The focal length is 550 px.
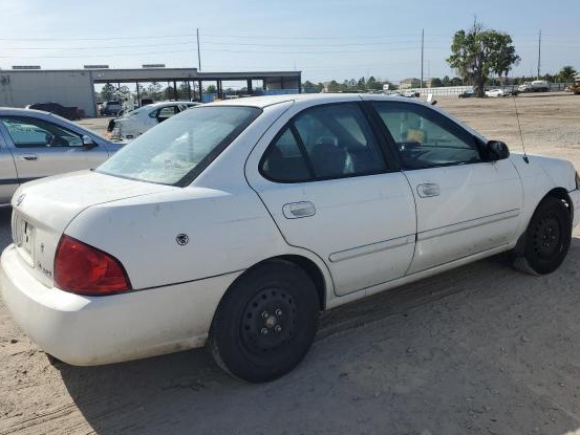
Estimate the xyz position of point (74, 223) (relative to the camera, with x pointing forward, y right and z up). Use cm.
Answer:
(264, -104, -3)

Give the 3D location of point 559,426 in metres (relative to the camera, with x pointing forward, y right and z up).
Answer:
(2.72, 1.34, -1.04)

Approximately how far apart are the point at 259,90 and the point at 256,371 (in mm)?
55149

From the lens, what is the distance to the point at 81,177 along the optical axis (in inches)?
138

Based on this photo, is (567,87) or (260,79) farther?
(567,87)

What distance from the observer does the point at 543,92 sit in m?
74.6

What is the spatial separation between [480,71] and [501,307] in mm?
79581

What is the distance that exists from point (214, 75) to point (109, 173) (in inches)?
2195

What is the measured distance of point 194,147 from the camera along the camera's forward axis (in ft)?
10.7

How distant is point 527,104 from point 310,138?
44.8m

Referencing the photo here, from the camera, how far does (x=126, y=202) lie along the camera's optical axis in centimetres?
272

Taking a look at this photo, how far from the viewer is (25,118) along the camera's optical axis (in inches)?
293

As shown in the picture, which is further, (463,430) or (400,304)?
(400,304)

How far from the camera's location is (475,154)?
4.14 metres

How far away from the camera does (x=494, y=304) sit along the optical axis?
13.6 feet

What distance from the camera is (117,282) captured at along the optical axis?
8.49 ft

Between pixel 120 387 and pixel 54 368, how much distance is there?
530mm

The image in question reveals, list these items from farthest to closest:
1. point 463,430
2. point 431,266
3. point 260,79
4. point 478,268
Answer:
point 260,79 → point 478,268 → point 431,266 → point 463,430

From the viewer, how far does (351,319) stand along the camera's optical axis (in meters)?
4.00

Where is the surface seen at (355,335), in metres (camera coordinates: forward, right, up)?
(3.73, 0.44, -0.81)

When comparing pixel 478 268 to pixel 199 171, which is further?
pixel 478 268

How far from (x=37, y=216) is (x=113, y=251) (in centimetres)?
66

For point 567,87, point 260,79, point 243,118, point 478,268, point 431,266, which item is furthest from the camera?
point 567,87
